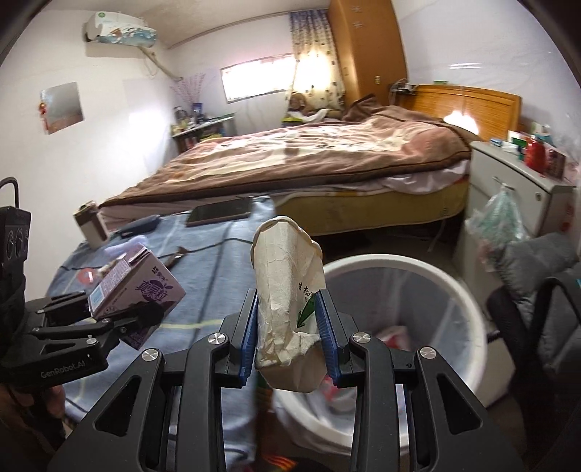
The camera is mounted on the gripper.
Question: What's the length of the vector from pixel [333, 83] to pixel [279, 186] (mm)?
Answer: 2236

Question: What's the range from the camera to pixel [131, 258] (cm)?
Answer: 14.3

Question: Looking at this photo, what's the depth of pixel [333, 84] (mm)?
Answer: 2125

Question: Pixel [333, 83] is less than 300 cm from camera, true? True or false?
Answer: true

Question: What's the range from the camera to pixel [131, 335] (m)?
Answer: 0.131

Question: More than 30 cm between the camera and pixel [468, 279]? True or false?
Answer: true

